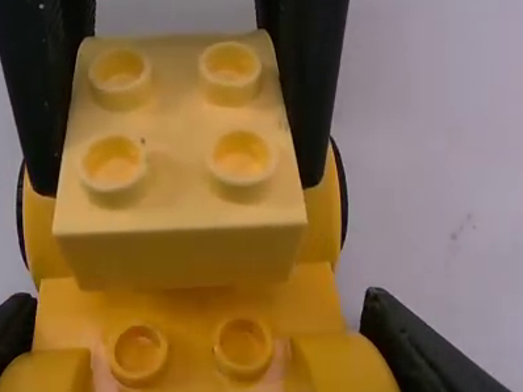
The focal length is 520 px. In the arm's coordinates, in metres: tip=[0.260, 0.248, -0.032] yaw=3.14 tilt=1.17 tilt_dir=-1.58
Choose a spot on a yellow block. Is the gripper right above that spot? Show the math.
Yellow block: at (180, 184)
Where the gripper would land: (198, 321)
Error right in the picture ≈ -0.002 m
Error up in the picture ≈ 0.005 m
Picture right, in the arm's axes = (cos(yaw), sin(yaw)) = (cos(3.14), sin(3.14)) = (-1.000, 0.002)
Picture up, in the arm's axes = (-sin(yaw), cos(yaw)) = (-0.002, -1.000)
Move = error right · picture right + error up · picture up = -0.002 · (-1.000, 0.002) + 0.005 · (-0.002, -1.000) = (0.002, -0.005) m
Target = tip + move = (0.260, 0.248) + (0.002, -0.005) = (0.262, 0.243) m
Distance to move = √(0.002² + (-0.005)²) = 0.005 m
Lined up (within 0.02 m)? 0.005 < 0.02, so yes
